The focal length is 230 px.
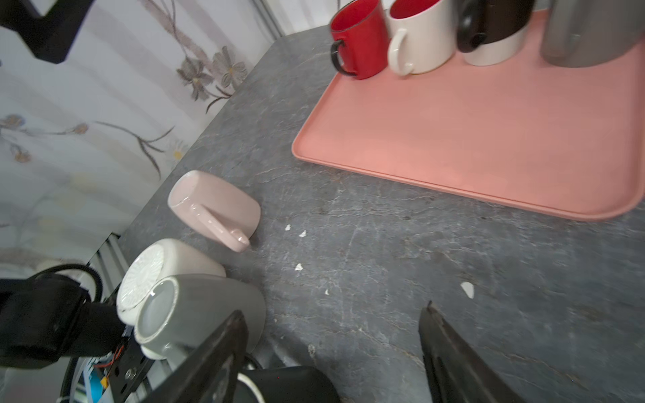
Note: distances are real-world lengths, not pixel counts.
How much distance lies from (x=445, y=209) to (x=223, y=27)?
2.488 feet

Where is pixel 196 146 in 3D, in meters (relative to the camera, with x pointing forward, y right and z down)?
(0.604, -0.358, -0.119)

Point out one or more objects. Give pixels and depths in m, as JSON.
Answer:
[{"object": "dark mug", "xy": [289, 383], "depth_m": 0.164}]

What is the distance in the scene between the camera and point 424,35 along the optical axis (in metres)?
0.297

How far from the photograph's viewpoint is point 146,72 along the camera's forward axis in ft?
1.812

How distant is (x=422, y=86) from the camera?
332 mm

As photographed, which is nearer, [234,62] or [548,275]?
[548,275]

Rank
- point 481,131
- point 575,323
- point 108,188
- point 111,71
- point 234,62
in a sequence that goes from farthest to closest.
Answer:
point 234,62, point 108,188, point 111,71, point 481,131, point 575,323

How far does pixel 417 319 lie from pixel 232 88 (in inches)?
29.99

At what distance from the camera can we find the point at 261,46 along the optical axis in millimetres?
751

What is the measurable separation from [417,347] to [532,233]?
0.134 metres

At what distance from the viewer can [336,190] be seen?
1.032 feet

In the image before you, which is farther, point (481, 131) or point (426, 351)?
point (481, 131)

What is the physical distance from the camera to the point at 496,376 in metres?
0.062

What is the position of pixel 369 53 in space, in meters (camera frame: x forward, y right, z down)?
(0.365, 0.060, -0.211)

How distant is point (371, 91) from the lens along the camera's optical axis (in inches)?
14.93

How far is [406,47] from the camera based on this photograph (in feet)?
1.029

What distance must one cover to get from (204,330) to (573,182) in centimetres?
34.8
